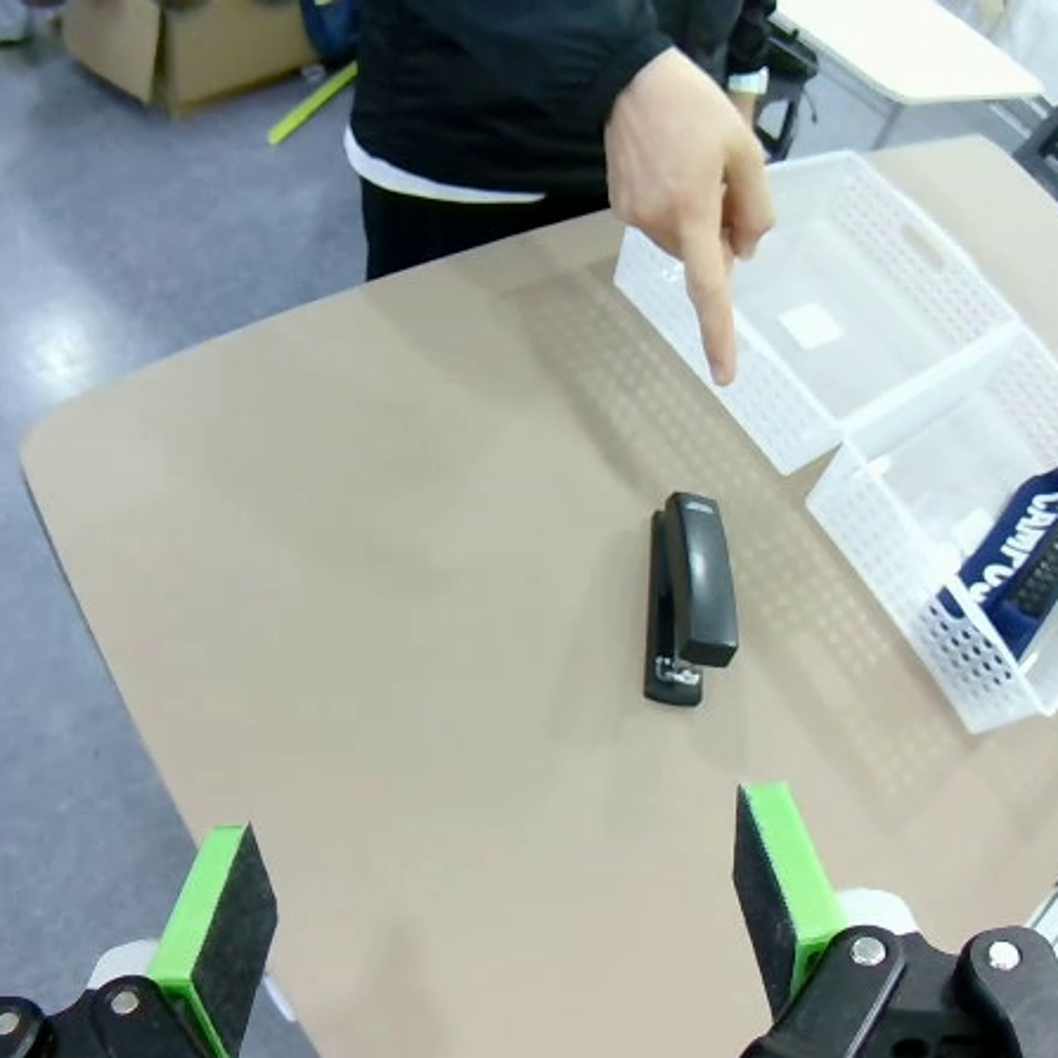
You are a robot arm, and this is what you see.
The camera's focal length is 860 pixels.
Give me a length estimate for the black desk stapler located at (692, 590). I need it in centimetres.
Probably 12 centimetres.
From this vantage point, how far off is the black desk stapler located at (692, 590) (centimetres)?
43 centimetres.
